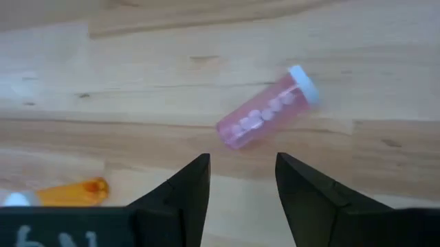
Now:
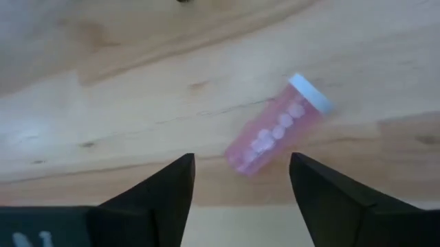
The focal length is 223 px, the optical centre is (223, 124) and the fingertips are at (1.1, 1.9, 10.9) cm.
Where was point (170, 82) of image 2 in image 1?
[175, 51]
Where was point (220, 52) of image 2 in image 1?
[229, 32]
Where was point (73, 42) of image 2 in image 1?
out of view
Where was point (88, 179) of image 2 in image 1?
[78, 128]
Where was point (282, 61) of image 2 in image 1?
[285, 51]
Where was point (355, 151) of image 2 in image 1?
[330, 143]
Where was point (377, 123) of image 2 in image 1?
[353, 121]
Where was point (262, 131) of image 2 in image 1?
[253, 111]
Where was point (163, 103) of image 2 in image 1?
[165, 69]
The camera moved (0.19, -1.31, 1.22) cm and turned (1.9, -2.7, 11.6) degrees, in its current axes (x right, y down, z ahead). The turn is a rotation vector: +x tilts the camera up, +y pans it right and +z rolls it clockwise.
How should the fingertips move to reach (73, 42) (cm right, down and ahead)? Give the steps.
Same point in image 1: out of view, so can't triangulate
Depth by eye ≈ 20.2 cm
Right of the camera ≈ -13.8 cm
Down from the camera ≈ -7.5 cm
From the fingertips = (right, down, depth) − fingertips = (-13.8, -7.5, 20.2) − (1.1, 1.9, 10.9) = (-14.9, -9.4, 9.3) cm
Between the fingers? no
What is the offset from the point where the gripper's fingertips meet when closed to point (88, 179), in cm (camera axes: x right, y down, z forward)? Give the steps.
Same point in image 1: (78, 128)
Lens distortion: small
Corrected for the turn = (78, 128) rotated by (-1.9, 2.7, -11.6) degrees = (96, 162)
Disparity in y = 162 − 179 = -17 px
Pixels from centre = 162 − 124 = 38 px
Depth = (focal length × move down − pixels from centre × move ahead) ÷ disparity = (223 × (-1.31) − 38 × 1.22) ÷ (-17) = (-292.13 − 46.36) ÷ (-17) = -338.49 ÷ (-17) = 19.9 cm
Right of the camera ≈ -12.2 cm
Down from the camera ≈ 5.0 cm
From the fingertips = (right, down, depth) − fingertips = (-12.2, 5.0, 19.9) − (1.1, 1.9, 10.9) = (-13.3, 3.1, 9.0) cm
Between the fingers? no
